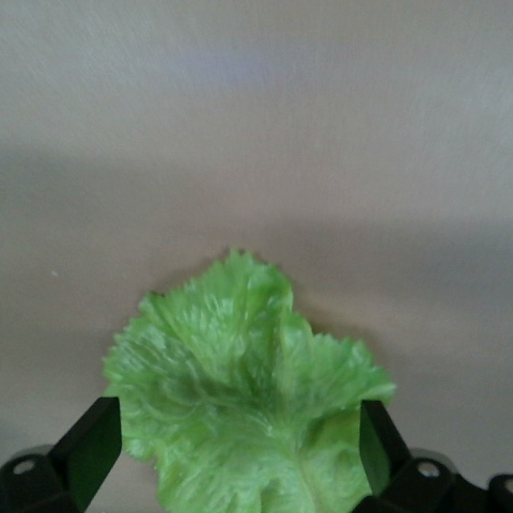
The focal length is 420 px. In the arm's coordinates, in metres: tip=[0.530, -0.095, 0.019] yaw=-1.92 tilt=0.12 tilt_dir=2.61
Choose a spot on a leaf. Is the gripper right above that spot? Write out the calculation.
Leaf: pixel (242, 401)
Going straight down, the gripper lands at: (245, 396)
Gap right in the image ≈ -0.001 m
Gap up in the image ≈ -0.003 m
Image right, in the arm's axes = (cos(yaw), sin(yaw)) = (cos(-1.92), sin(-1.92)) = (-0.342, -0.940)
Image up, in the arm's axes = (-sin(yaw), cos(yaw)) = (0.940, -0.342)
Move = gap right × image right + gap up × image up = -0.001 × (-0.342, -0.940) + (-0.003) × (0.940, -0.342) = (-0.002, 0.002) m
Target = tip + move = (0.530, -0.095) + (-0.002, 0.002) = (0.528, -0.093) m
Length of the move = √((-0.002)² + 0.002²) = 0.003 m
Lined up (within 0.02 m)? 0.003 < 0.02, so yes
